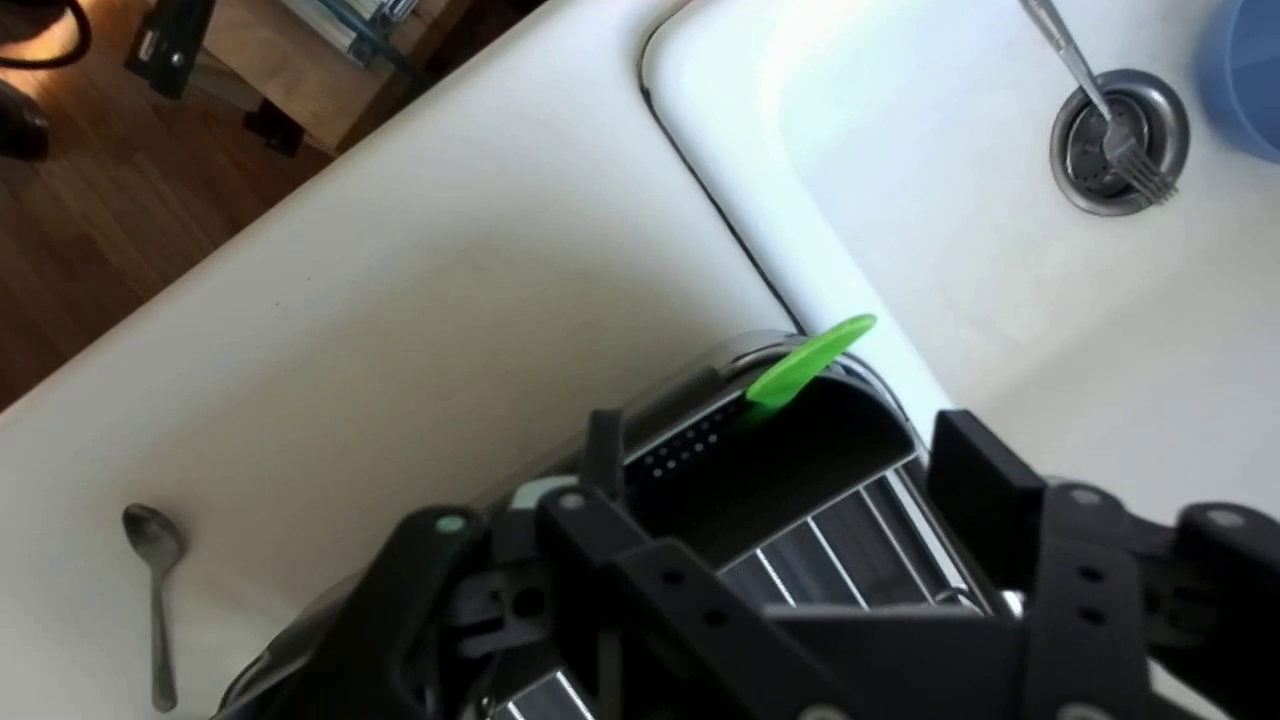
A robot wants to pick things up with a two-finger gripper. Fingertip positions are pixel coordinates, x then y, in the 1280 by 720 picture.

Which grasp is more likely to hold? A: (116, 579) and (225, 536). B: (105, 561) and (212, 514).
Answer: B

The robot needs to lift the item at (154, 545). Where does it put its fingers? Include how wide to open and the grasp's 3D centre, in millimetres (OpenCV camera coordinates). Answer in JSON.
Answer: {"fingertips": [[115, 526], [197, 526]], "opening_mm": 47, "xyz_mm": [-278, 92, 417]}

